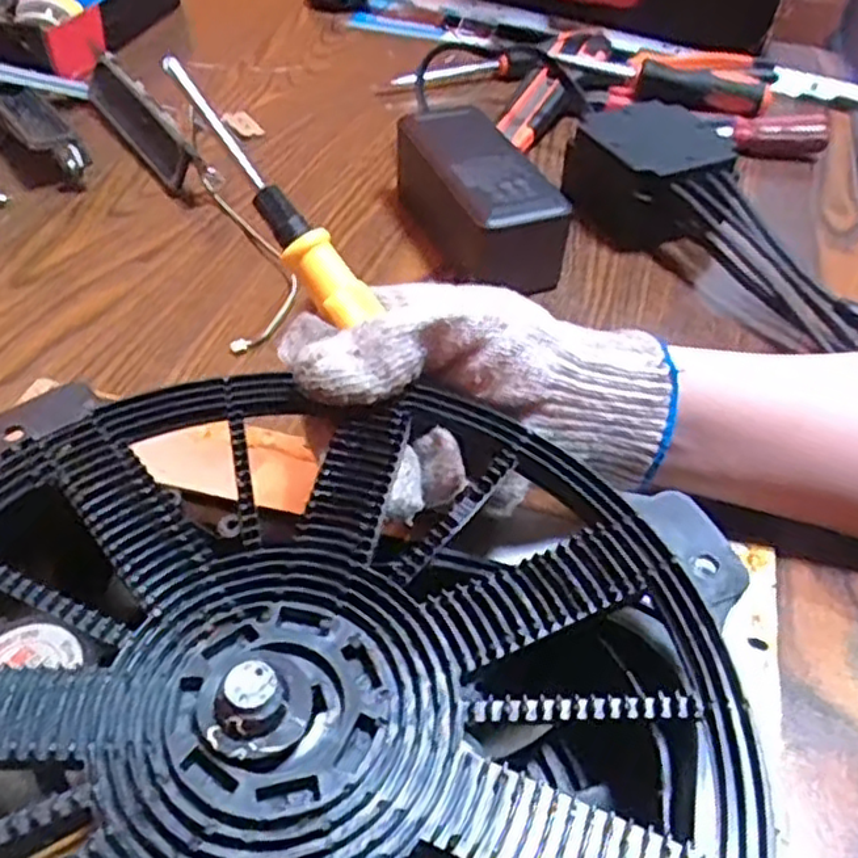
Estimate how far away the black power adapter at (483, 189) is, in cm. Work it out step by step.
Edge pixels: (398, 120), (557, 283)
Real size ≈ 12.8 cm
Size in pixels = √((557 - 398)² + (283 - 120)²) = 228 px
Focal length ≈ 810 px
Distance from the camera = focal length × real size / size in pixels = 810 × 12.8 / 228 = 45.5 cm
